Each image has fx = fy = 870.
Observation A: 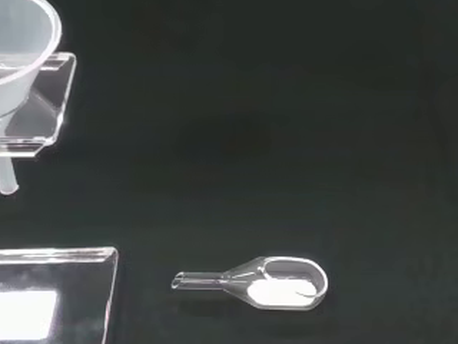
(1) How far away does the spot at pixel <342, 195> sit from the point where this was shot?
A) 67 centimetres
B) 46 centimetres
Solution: A)
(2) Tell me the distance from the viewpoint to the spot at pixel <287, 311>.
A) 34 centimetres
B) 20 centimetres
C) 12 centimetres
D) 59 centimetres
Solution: D)
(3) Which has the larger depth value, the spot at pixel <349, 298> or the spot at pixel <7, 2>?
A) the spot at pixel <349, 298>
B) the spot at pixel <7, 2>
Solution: A)
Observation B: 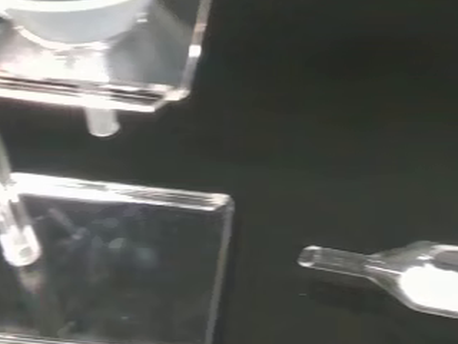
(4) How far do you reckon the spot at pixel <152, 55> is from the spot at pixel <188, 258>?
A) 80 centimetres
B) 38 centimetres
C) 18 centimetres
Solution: C)
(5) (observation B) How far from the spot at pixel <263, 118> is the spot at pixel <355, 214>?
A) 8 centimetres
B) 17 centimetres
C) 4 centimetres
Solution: A)
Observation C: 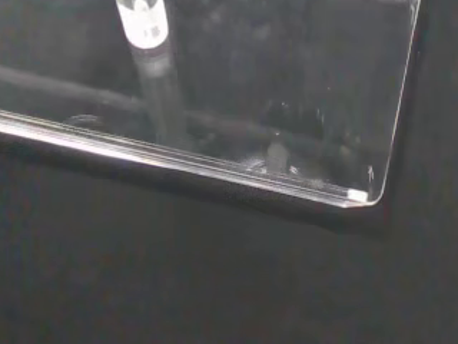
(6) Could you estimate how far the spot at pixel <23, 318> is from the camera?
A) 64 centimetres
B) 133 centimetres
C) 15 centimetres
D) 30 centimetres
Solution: D)
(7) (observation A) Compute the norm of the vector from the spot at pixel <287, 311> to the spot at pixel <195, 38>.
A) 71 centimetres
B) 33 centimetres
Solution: B)
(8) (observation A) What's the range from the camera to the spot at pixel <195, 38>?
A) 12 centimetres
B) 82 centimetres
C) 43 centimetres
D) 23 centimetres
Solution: B)
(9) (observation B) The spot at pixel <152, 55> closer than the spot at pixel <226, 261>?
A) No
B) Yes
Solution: B)
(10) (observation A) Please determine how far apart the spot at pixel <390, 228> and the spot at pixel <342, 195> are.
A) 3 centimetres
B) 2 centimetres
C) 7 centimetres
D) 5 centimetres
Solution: D)
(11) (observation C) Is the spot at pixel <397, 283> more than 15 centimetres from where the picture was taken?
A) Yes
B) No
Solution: A)
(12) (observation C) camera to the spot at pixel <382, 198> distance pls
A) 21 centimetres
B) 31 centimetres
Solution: B)
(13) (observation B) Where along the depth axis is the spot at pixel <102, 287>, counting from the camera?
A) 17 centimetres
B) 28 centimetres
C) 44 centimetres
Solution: C)
